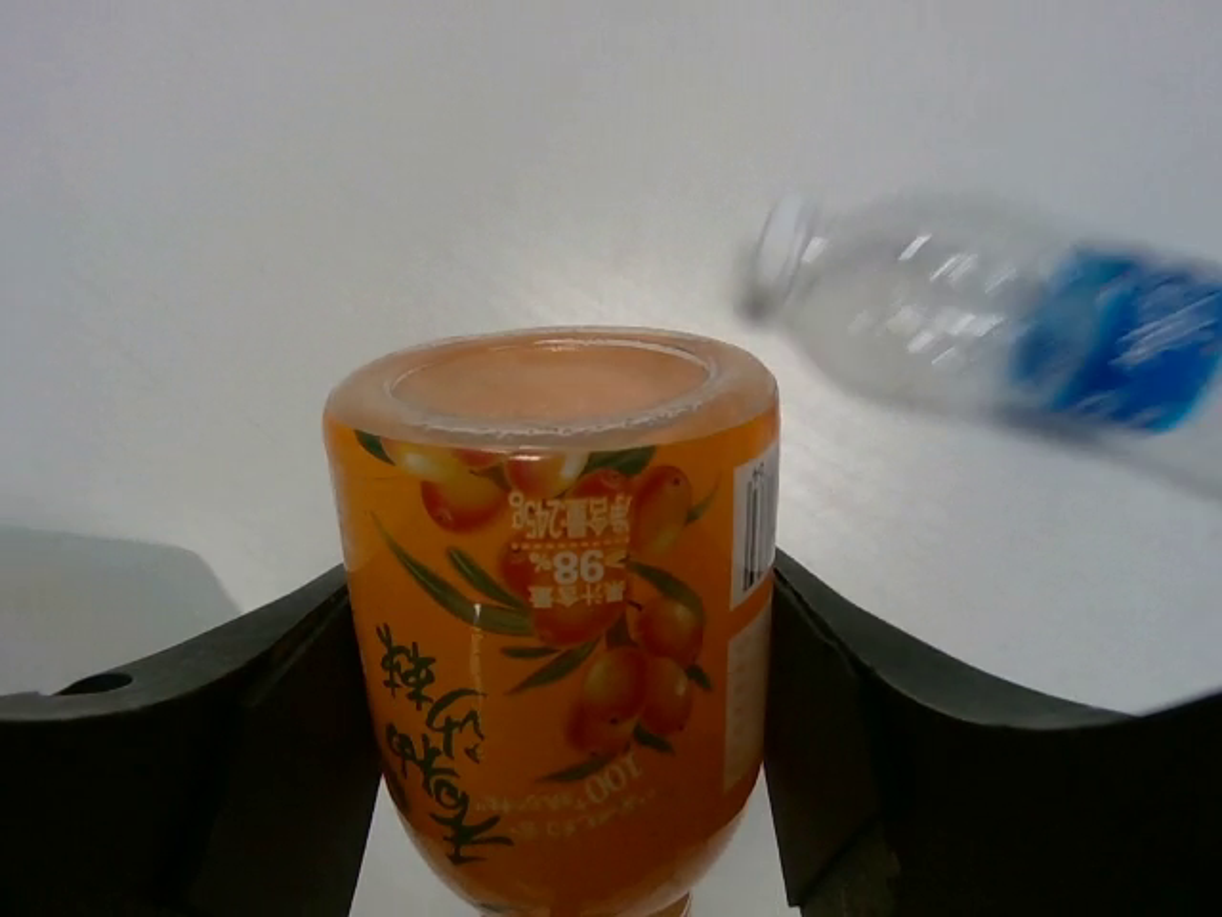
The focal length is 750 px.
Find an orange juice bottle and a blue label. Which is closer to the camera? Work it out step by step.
Orange juice bottle: at (558, 633), depth ≈ 8.4 cm
Blue label: at (1127, 344), depth ≈ 23.1 cm
Compare the depths: 8.4 < 23.1
Answer: orange juice bottle
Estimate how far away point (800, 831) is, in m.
0.102
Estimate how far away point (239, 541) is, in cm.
29.4
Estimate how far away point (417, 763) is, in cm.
9.5
